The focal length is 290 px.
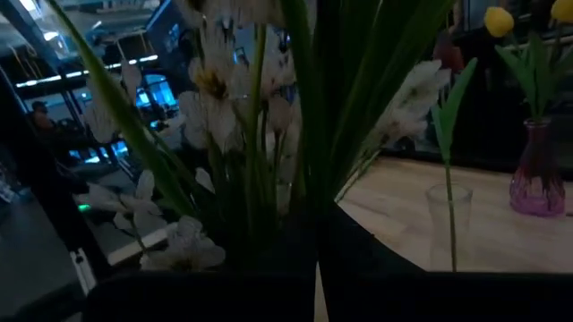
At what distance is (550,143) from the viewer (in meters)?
0.410

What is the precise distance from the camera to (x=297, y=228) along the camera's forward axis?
7.9 centimetres

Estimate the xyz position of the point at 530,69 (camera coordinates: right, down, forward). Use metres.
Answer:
(0.328, -0.126, 0.390)

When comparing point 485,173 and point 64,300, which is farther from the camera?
point 485,173

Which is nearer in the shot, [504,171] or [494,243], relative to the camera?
[494,243]

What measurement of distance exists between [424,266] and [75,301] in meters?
0.590

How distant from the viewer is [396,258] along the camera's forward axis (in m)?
0.063

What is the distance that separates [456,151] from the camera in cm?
69.5

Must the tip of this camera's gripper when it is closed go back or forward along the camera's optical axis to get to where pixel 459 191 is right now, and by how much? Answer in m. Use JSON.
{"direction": "forward", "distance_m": 0.197}

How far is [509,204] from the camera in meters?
0.476

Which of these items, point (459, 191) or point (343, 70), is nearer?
point (343, 70)

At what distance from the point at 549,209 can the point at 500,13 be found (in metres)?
0.310

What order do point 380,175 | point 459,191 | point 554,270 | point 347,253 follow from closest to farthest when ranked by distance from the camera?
point 347,253, point 459,191, point 554,270, point 380,175

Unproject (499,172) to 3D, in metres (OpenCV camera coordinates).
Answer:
(0.430, 0.020, 0.588)

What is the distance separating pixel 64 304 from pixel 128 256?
0.428 ft

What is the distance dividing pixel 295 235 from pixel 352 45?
0.059 metres

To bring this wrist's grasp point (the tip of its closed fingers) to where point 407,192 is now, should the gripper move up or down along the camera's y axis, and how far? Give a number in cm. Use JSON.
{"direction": "down", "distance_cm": 4.5}

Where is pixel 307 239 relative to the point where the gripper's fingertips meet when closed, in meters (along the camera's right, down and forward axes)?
(-0.006, 0.001, -0.037)

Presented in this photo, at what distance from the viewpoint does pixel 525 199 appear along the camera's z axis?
450mm

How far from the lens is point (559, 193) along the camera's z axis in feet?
1.399

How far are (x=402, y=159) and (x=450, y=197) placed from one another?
0.485 meters

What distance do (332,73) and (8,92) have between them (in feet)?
1.809

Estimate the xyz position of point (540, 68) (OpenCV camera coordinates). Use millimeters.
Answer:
(332, -124, 380)

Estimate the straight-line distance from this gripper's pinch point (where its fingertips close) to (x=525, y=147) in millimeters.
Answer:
471

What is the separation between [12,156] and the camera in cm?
43.5

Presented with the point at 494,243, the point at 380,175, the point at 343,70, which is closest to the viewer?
the point at 343,70

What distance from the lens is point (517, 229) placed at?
427 millimetres
